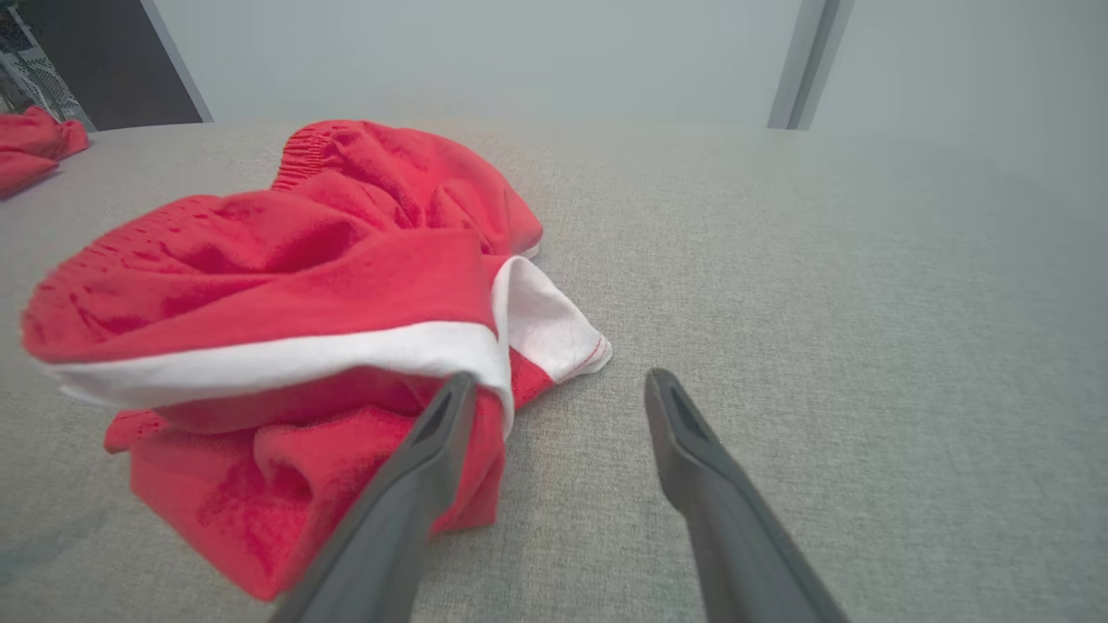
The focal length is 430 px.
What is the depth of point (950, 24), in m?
0.508
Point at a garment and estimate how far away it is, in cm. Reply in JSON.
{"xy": [302, 285], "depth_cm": 10.7}
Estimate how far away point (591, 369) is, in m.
0.166
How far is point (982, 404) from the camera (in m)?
0.158
